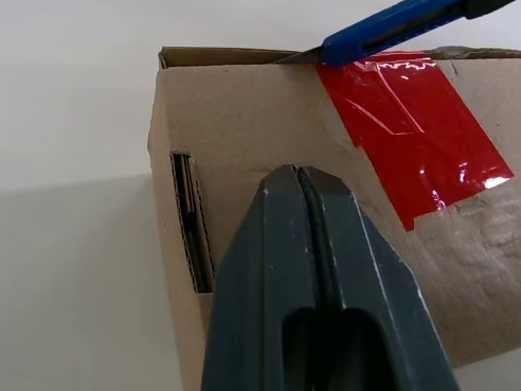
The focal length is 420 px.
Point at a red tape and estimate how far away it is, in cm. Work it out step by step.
Location: (432, 156)
Edges: (371, 57), (458, 200)
Span in pixels = √((458 - 371)² + (200 - 57)²) = 167 px
Actual span ≈ 4.9 cm
Distance from the camera = focal length · actual span / span in pixels = 420 · 4.9 / 167 = 12.3 cm
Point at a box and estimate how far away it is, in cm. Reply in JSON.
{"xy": [507, 264], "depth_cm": 10.4}
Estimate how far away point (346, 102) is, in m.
0.120
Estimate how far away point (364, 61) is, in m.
0.128
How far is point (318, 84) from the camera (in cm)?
12.1
